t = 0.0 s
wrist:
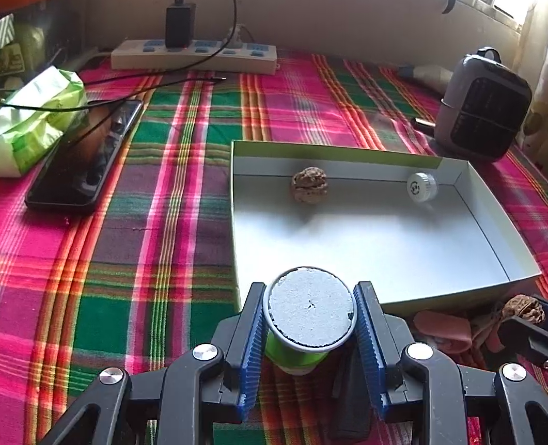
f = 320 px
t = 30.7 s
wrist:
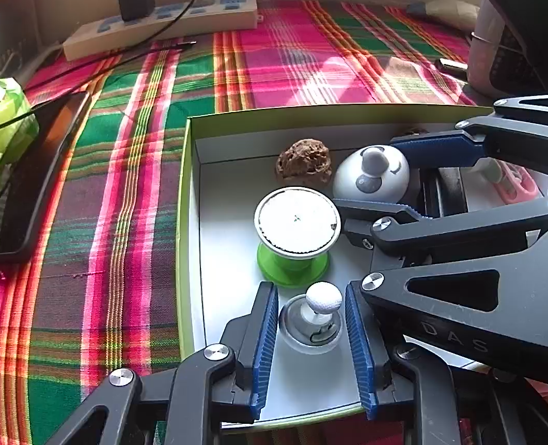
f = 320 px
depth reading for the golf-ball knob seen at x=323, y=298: 10.5 cm
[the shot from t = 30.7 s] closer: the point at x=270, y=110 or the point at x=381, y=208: the point at x=381, y=208
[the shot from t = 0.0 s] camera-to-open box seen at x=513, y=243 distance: 22.5 cm
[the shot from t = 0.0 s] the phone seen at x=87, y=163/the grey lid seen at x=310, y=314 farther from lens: the phone
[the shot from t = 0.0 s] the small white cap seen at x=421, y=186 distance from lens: 26.4 cm
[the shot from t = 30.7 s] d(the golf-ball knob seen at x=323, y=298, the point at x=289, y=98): 17.4 cm
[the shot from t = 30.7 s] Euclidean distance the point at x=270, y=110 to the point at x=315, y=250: 8.6 cm
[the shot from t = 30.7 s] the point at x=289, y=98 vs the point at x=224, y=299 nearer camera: the point at x=224, y=299
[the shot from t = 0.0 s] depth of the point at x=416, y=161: 27.8 cm
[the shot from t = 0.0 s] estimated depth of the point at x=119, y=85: 36.6 cm
